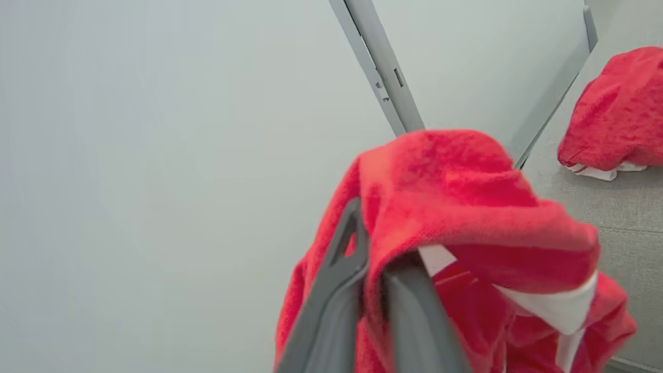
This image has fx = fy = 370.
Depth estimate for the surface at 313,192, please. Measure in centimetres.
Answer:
Roughly 54.5 centimetres
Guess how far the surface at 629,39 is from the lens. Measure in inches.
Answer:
Roughly 23.8 inches
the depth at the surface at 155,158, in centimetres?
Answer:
Roughly 41.5 centimetres
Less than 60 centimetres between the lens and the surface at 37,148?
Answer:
Yes
